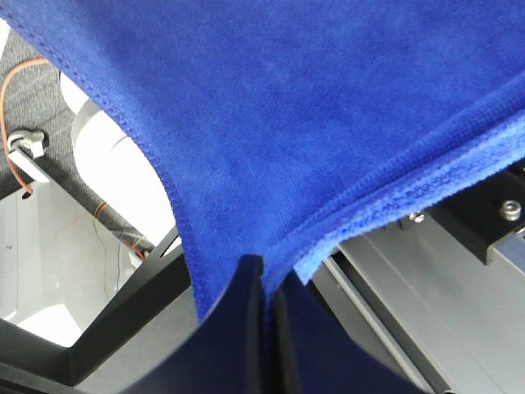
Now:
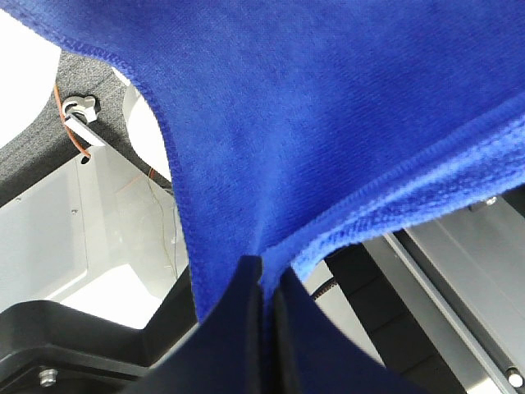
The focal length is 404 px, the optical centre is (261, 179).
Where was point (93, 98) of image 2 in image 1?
[41, 133]
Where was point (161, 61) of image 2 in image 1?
[110, 55]
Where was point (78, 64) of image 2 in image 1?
[29, 98]
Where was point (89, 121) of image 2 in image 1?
[35, 155]
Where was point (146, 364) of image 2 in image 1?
[71, 384]
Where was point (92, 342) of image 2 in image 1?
[12, 354]
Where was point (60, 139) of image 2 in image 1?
[2, 174]
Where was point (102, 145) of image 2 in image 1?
[47, 181]
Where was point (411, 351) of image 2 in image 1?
hidden
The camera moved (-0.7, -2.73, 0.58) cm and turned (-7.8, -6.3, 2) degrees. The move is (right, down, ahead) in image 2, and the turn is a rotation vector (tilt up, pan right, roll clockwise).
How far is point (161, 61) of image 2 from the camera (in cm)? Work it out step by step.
Same point in image 1: (110, 55)
Lens distortion: small
Without the rotation = (110, 55) rotated by (7.8, 6.3, -2) degrees = (147, 2)
Shift in y = 2 − 61 = -59 px
Pixels from centre = 2 − 179 = -177 px
Depth = (focal length × move down − pixels from centre × move ahead) ÷ shift = (404 × (-2.73) − (-177) × 0.58) ÷ (-59) = (-1102.92 − (-102.66)) ÷ (-59) = -1000.26 ÷ (-59) = 17.0 cm
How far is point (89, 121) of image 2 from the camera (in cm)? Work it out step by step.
Same point in image 1: (35, 155)
Lens distortion: small
Without the rotation = (35, 155) rotated by (7.8, 6.3, -2) degrees = (86, 109)
Shift in y = 109 − 121 = -12 px
Pixels from centre = 109 − 179 = -70 px
Depth = (focal length × move down − pixels from centre × move ahead) ÷ shift = (404 × (-2.73) − (-70) × 0.58) ÷ (-12) = (-1102.92 − (-40.6)) ÷ (-12) = -1062.32 ÷ (-12) = 88.5 cm
